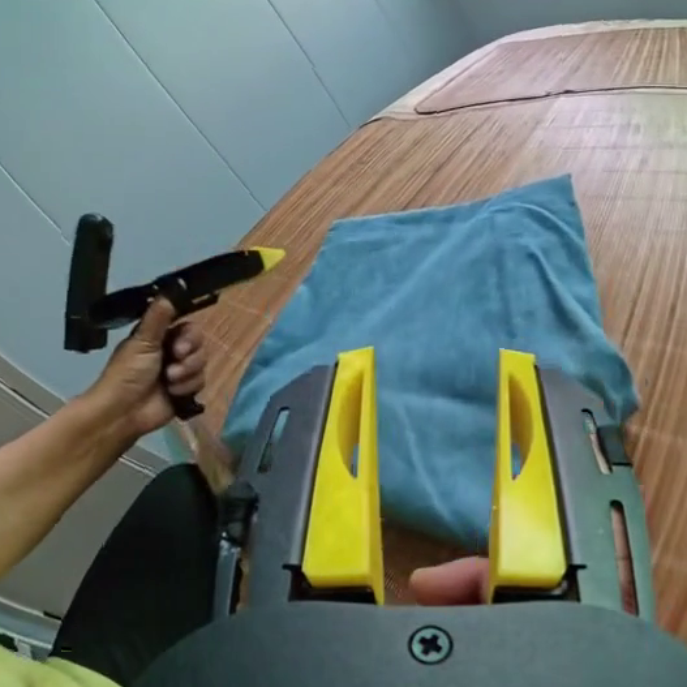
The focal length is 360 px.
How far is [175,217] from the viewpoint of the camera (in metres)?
1.267

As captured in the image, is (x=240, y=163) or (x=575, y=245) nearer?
(x=575, y=245)

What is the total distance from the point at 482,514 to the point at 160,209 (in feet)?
4.615

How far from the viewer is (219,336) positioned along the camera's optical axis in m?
0.627

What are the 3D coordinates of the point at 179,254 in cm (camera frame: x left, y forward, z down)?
(63.1, 132.3, -33.3)

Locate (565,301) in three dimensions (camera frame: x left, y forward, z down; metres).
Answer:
(-0.155, 0.224, -0.033)

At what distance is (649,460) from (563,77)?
839 millimetres

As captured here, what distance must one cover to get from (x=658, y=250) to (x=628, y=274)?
44mm

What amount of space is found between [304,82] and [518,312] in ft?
5.151

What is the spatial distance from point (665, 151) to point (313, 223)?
595 mm

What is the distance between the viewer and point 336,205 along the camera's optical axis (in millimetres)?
689

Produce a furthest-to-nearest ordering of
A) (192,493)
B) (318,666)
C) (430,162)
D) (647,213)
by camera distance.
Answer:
(430,162) → (192,493) → (647,213) → (318,666)

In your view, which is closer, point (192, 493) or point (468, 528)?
point (468, 528)

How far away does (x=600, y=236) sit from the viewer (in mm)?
296

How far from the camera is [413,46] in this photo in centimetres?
154.5

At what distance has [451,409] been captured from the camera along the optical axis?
256 millimetres

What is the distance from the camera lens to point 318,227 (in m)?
0.673

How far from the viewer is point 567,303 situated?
22.2 centimetres

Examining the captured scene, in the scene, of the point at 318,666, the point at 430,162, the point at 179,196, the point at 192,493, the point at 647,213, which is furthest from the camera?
the point at 179,196

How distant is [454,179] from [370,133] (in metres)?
0.433

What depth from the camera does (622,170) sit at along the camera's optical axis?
1.079ft

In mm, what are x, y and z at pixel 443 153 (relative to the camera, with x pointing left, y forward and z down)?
(-165, 595, -349)

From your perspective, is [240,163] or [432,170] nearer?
[432,170]
